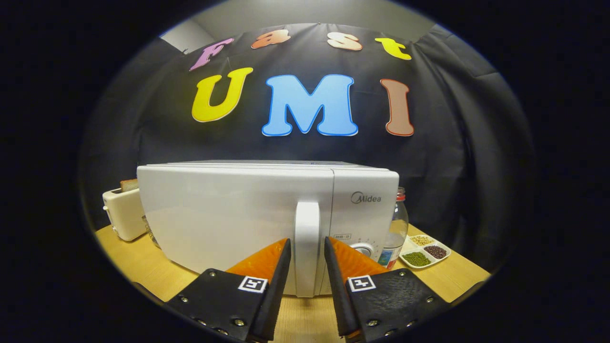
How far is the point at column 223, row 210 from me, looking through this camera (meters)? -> 0.140 m
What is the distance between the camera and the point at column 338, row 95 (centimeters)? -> 48.3 cm
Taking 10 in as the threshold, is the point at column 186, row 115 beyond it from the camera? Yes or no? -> yes
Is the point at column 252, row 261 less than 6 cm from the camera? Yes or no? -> no
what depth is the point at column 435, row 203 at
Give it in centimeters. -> 50.6 cm
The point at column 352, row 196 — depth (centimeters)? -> 13.7 cm
